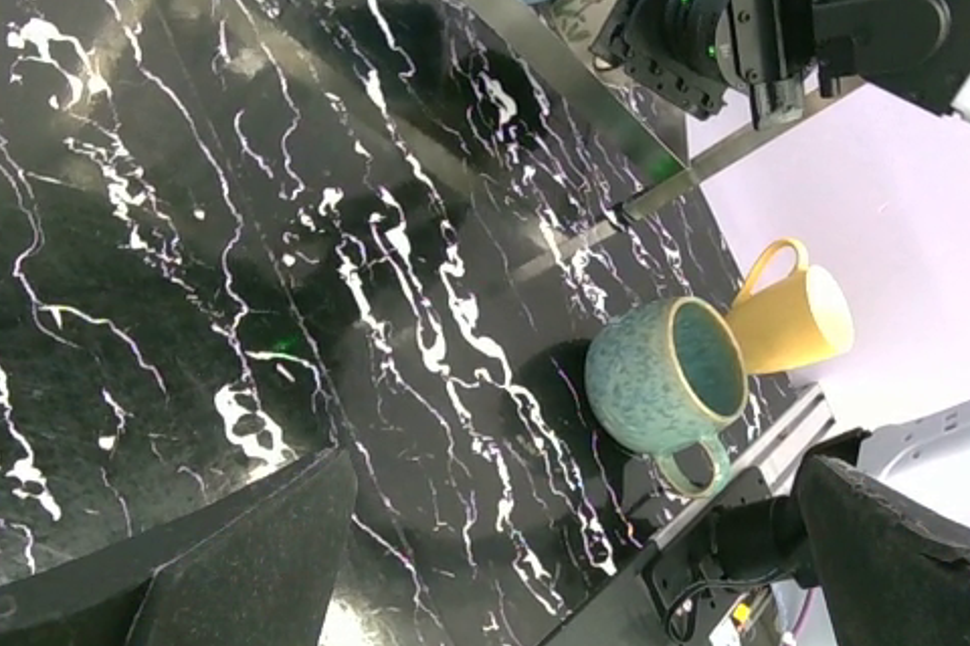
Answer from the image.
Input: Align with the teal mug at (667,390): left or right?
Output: Right, no doubt.
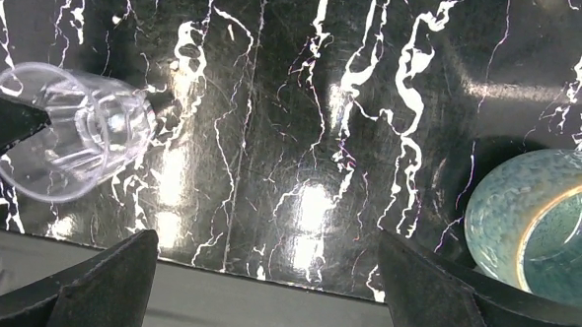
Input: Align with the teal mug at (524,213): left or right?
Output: Right, no doubt.
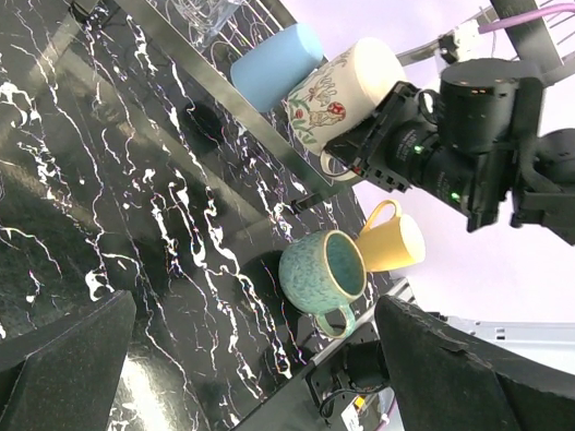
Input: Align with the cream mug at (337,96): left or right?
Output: Right, no doubt.
